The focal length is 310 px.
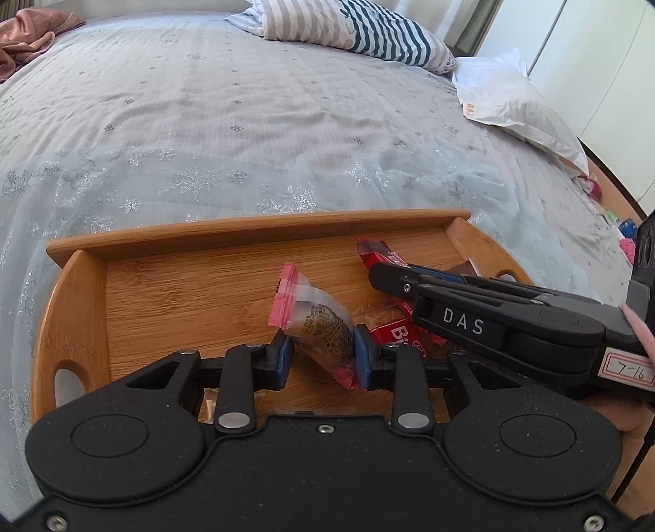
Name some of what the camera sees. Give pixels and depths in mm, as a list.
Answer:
- bed [245,123]: 323 mm
- pink-edged packet [323,323]: 132 mm
- wooden tray [254,231]: 198 mm

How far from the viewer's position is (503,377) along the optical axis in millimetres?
76

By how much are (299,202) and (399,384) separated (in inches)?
7.94

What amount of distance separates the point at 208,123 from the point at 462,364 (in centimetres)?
33.4

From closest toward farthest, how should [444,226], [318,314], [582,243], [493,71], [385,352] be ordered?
[385,352]
[318,314]
[444,226]
[582,243]
[493,71]

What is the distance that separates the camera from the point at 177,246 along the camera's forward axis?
17.8 cm

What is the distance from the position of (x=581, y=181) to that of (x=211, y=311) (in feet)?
4.054

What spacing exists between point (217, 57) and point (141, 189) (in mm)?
451

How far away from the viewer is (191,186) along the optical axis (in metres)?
0.233

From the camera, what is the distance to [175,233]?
173 mm

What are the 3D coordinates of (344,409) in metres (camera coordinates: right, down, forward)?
(0.010, 0.083, 0.154)

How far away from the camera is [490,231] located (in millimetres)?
303

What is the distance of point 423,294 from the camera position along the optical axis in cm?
13.4

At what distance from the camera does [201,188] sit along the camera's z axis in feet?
0.768

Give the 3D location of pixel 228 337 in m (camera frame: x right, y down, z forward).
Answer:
(-0.054, 0.044, 0.161)

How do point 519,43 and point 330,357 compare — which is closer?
point 330,357

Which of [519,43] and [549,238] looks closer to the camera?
[549,238]

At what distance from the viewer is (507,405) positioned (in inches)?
2.28
